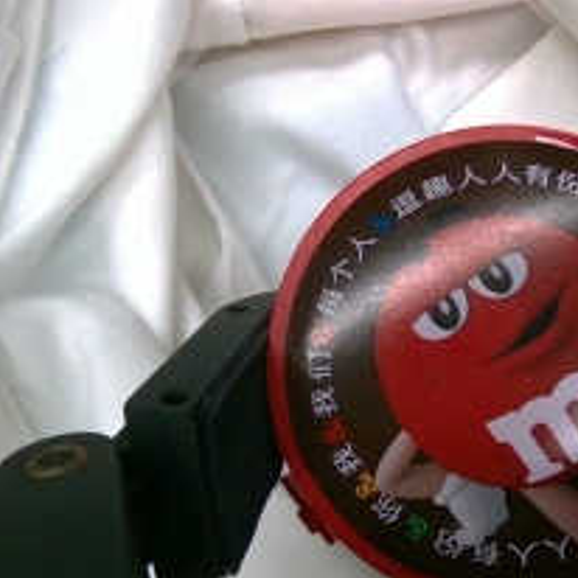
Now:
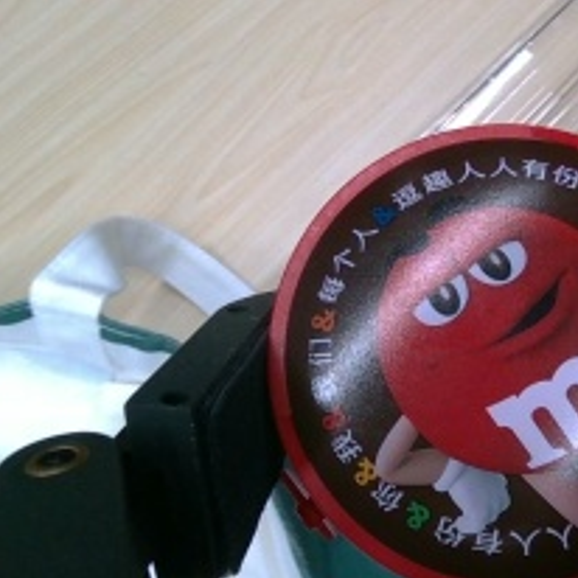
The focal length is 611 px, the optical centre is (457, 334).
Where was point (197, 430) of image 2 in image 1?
on the gripper
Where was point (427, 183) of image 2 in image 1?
moved
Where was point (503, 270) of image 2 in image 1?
moved
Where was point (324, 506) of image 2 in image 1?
on the gripper
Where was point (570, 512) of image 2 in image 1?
moved
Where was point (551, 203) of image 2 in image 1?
moved
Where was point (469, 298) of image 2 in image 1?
moved
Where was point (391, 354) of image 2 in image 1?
moved
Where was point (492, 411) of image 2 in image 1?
moved
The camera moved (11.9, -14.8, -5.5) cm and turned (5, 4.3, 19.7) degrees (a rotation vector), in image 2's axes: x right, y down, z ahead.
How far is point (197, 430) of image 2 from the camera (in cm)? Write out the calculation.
In image 1: it moves with the camera, so can't triangulate
Depth ≈ 6.9 cm
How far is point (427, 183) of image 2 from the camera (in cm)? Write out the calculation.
In image 1: it moved, so can't triangulate
Depth ≈ 8.7 cm
